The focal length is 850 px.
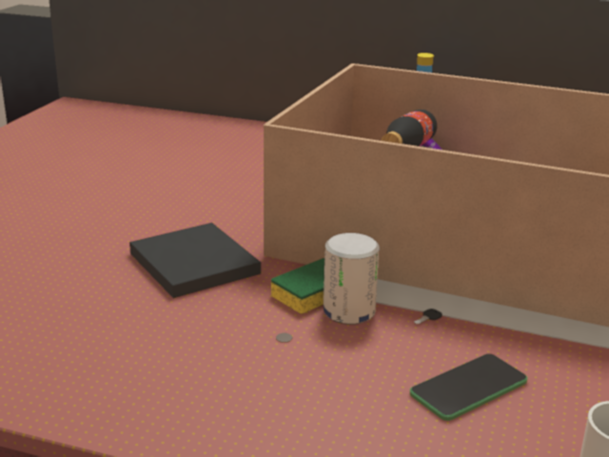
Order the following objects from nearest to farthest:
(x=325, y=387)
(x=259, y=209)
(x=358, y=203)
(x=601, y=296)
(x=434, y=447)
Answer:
(x=434, y=447)
(x=325, y=387)
(x=601, y=296)
(x=358, y=203)
(x=259, y=209)

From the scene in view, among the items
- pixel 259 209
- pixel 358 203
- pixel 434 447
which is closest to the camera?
pixel 434 447

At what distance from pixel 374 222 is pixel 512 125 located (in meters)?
0.417

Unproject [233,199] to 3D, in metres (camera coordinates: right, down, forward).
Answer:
(-0.131, -0.054, 1.579)

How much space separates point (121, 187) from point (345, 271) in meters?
0.635

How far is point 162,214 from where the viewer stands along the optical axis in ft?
4.964

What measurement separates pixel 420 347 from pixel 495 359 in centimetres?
10.0

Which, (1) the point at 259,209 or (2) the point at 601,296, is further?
(1) the point at 259,209

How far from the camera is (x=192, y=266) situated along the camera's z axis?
1.293m

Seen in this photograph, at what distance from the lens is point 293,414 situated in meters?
1.009

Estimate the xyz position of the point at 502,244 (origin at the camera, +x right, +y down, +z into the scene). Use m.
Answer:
(0.280, 0.022, 1.207)

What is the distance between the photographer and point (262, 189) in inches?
63.88

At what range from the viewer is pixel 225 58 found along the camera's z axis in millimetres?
1959

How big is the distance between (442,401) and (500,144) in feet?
2.209

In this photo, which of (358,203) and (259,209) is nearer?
(358,203)

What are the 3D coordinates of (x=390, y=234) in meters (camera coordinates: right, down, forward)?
(0.128, 0.009, 1.269)

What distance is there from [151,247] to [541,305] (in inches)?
23.61

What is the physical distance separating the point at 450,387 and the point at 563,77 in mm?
921

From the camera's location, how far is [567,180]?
1135mm

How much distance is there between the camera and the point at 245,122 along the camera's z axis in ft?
6.514

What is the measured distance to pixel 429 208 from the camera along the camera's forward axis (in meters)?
1.228

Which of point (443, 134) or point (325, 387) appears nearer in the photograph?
point (325, 387)

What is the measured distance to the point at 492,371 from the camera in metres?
1.081
